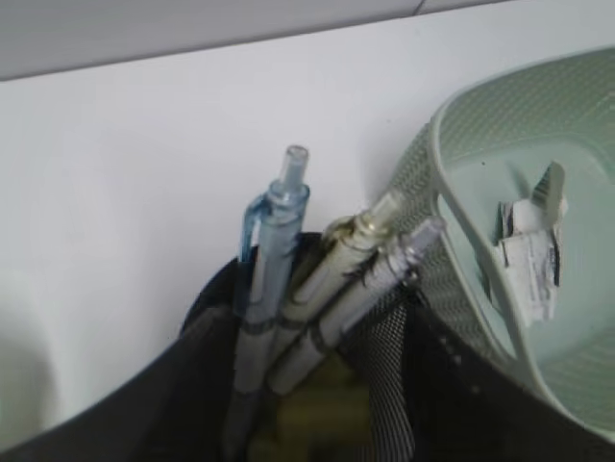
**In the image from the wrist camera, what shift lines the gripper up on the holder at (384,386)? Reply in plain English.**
Move 2.3 centimetres right and 3.7 centimetres down.

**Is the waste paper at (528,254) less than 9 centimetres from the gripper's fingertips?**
nope

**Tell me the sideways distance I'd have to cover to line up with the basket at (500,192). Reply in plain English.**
From here, 11.6 centimetres right.

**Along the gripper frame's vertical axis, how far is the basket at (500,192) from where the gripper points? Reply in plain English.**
Shift 2.2 centimetres down.

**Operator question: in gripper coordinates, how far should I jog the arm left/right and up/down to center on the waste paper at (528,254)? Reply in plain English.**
Move 12.1 centimetres right and 4.5 centimetres down.

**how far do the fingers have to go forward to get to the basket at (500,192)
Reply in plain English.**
18.0 centimetres.

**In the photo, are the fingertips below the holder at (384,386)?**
Nope.

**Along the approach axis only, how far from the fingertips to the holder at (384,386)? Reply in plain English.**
Around 2.5 centimetres to go.

